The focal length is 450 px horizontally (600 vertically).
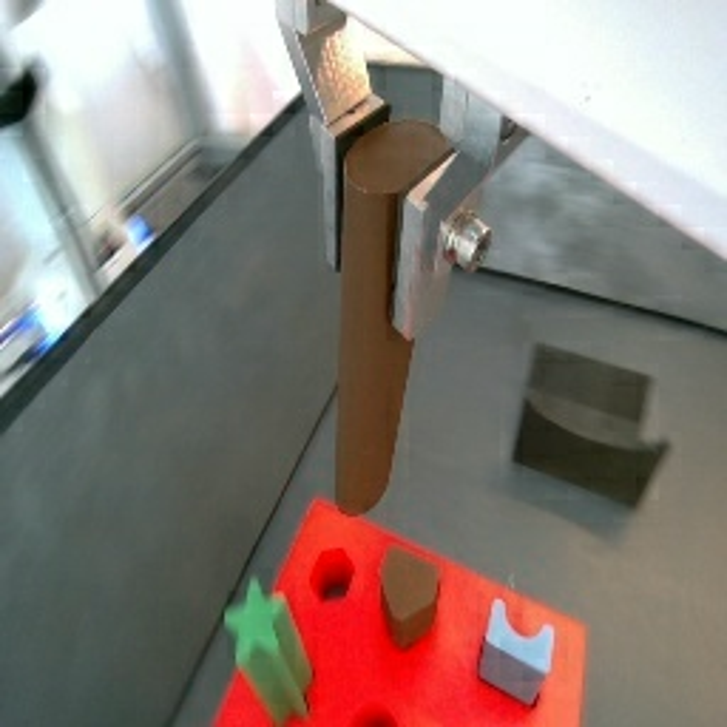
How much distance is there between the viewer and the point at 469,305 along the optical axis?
60.0 centimetres

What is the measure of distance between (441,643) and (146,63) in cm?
94.8

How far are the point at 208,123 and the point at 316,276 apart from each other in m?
0.62

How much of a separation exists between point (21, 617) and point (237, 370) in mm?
226

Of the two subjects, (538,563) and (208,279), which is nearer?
(538,563)

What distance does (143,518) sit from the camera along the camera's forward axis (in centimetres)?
37.4

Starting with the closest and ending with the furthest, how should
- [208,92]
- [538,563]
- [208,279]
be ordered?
[538,563] < [208,279] < [208,92]

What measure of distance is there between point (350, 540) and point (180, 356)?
0.20m

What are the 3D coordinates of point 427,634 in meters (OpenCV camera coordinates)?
(0.054, 0.151, 0.332)

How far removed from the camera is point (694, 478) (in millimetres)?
433

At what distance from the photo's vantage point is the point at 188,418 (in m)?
0.41

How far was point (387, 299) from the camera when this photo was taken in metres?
0.14

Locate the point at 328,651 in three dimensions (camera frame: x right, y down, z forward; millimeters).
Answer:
(-20, 161, 333)

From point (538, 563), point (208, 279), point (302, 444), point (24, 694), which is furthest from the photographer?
point (302, 444)

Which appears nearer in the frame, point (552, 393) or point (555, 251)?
point (552, 393)

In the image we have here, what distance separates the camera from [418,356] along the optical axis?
0.56m

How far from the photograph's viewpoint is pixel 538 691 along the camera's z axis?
0.934ft

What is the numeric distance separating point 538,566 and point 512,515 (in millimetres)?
42

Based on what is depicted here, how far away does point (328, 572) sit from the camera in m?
0.39

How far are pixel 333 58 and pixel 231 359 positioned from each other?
1.162ft

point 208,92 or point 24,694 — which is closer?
point 24,694

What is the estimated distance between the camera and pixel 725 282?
525mm

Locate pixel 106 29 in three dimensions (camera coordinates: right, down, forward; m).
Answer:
(-0.449, -0.457, 0.794)
